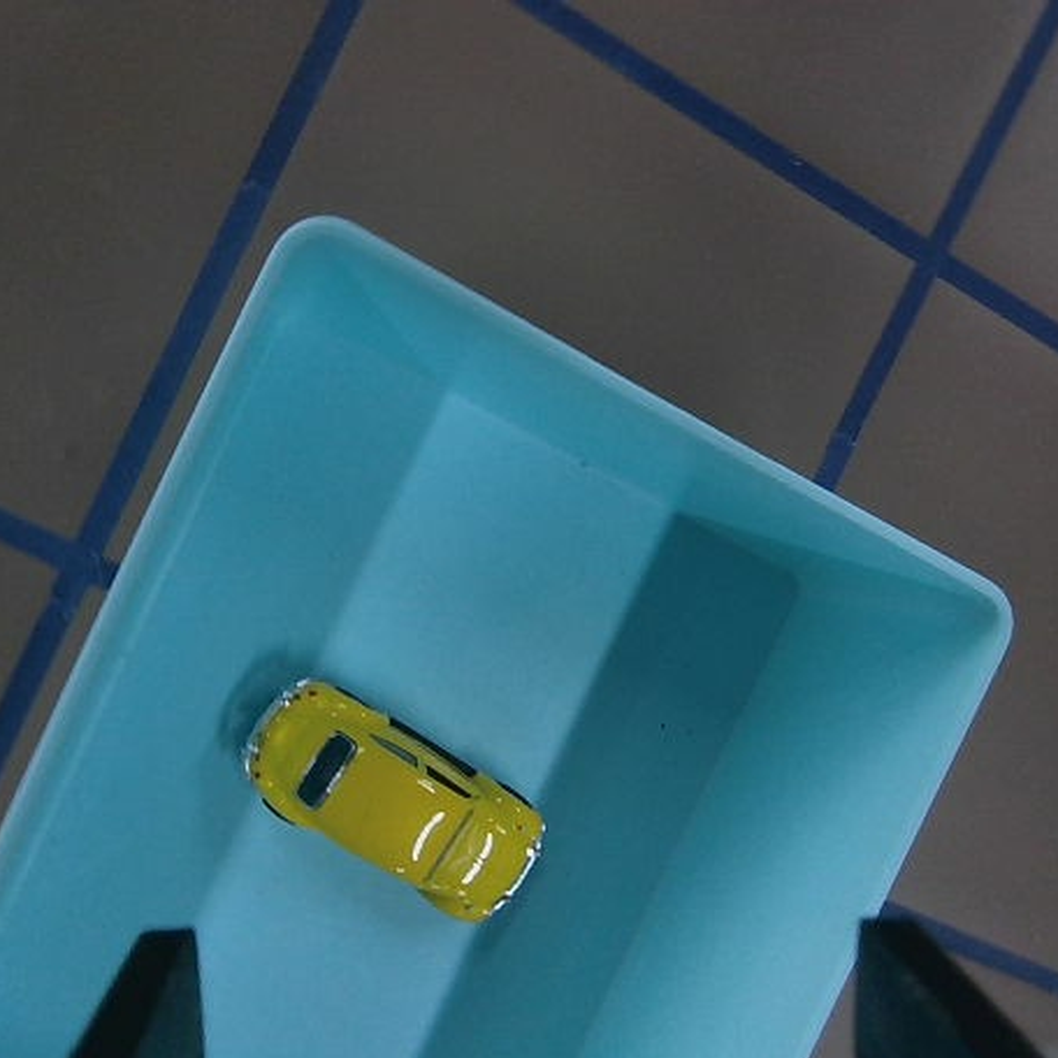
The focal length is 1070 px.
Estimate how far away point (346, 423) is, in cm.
37.2
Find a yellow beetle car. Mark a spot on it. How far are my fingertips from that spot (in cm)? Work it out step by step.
Where the fingertips would meet: pixel (522, 952), depth ≈ 16.0 cm
Yellow beetle car: pixel (335, 766), depth ≈ 35.4 cm
Forward = object depth − fingertip depth = 35.4 − 16.0 = 19.4 cm
Right of the fingertips ≈ -4.9 cm
Down from the fingertips ≈ 1.2 cm
Straight-line distance = √(forward² + right² + down²) = √(19.4² + (-4.9)² + 1.2²) = 20.0 cm
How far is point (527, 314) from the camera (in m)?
0.39
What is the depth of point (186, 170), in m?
0.36
